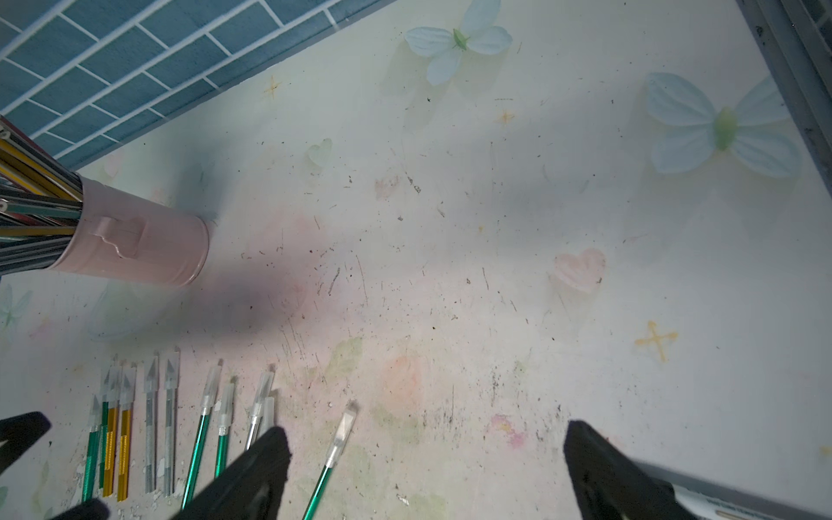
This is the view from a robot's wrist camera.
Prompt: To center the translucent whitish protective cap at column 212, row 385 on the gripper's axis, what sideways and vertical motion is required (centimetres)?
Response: Left 23 centimetres / down 17 centimetres.

